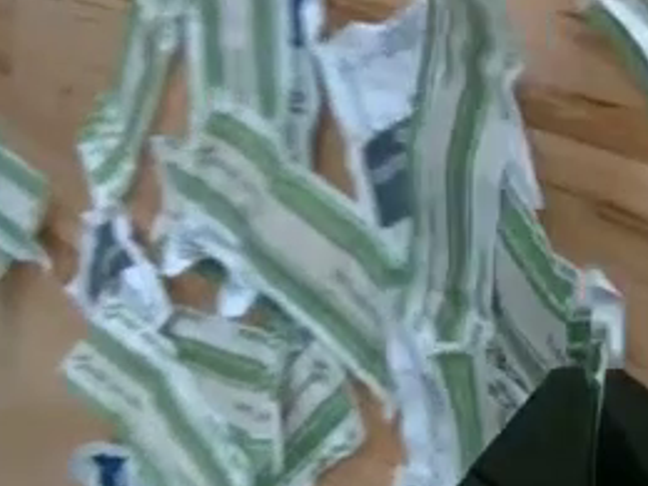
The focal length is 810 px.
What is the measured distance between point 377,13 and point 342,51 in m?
0.012

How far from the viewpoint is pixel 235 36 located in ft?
0.718

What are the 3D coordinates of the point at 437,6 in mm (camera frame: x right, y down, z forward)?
(23, -48, 166)

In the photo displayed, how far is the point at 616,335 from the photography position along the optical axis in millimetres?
134

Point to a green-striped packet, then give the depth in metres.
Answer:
[467, 260], 0.157 metres

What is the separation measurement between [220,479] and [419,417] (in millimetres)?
84

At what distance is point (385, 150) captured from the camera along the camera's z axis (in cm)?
17.8

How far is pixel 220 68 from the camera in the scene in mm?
224

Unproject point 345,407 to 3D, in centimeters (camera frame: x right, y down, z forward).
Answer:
(0.6, 3.9, 19.3)

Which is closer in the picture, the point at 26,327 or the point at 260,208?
the point at 260,208

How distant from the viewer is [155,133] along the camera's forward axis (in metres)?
0.263

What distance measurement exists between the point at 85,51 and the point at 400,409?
184 millimetres

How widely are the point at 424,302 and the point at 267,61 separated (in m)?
0.079

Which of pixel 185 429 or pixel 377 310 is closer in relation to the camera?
pixel 377 310

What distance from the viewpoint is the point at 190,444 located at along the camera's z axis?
0.802 ft

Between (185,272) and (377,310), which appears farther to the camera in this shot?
(185,272)

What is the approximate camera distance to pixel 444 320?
0.162m

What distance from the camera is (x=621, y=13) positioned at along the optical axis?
13.3 centimetres
